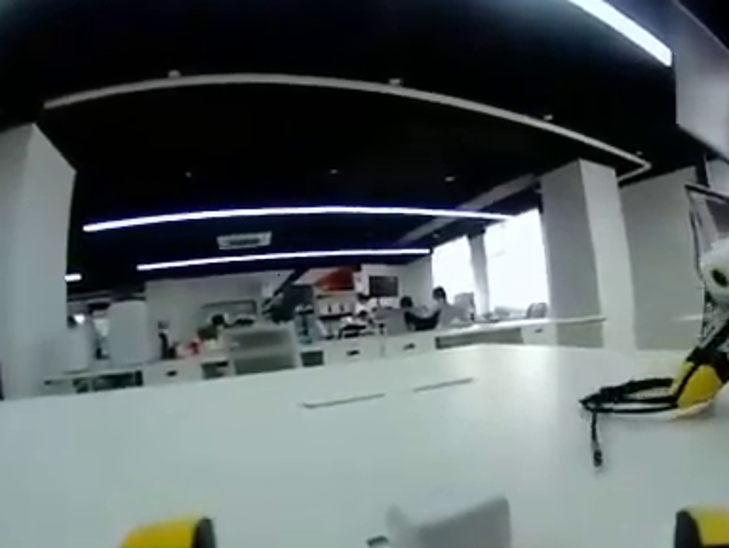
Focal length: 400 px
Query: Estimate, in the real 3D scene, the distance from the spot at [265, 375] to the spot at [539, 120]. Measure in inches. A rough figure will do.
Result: Roughly 148 in in a straight line.
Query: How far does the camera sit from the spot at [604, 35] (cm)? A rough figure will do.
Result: Around 236 cm.
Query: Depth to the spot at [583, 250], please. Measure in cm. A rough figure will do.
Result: Depth: 442 cm.
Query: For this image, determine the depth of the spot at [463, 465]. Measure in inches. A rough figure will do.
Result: Approximately 11 in.
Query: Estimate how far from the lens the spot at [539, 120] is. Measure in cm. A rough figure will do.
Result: It's 365 cm away.
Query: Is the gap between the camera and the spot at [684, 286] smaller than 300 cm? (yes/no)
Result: no
